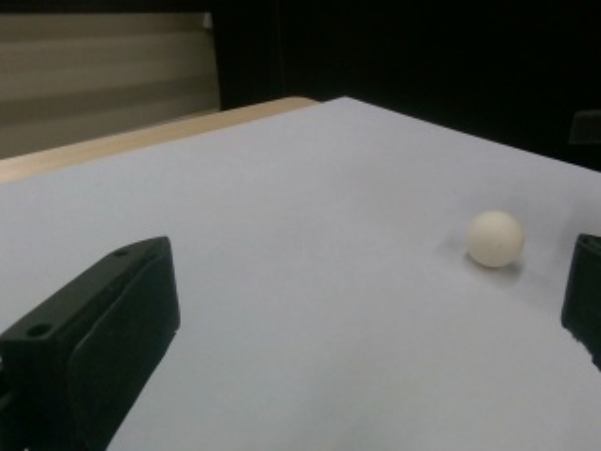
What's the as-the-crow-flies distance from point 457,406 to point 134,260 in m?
0.180 m
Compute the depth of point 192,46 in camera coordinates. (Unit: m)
1.677 m
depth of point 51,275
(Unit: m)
0.264 m
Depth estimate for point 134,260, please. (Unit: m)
0.079 m
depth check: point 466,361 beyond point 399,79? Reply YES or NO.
NO
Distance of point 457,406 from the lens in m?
0.195 m
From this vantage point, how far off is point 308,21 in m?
1.207 m
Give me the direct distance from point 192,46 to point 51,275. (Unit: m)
1.626 m
